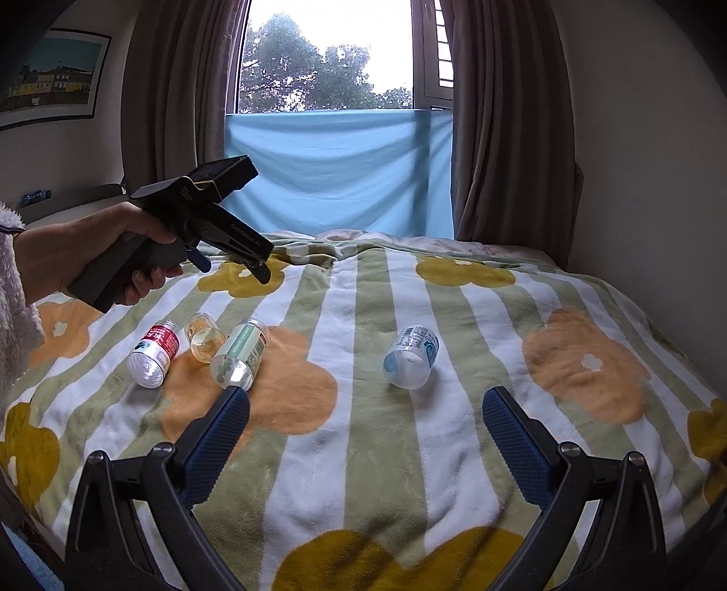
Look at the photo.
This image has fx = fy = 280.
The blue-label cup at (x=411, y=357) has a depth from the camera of 33 centimeters.
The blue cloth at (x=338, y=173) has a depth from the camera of 110 centimeters.
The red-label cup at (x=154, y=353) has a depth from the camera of 31 centimeters.
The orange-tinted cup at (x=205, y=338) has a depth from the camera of 37 centimeters.
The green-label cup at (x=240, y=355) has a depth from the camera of 32 centimeters.
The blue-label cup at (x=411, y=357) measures 6 centimeters across.
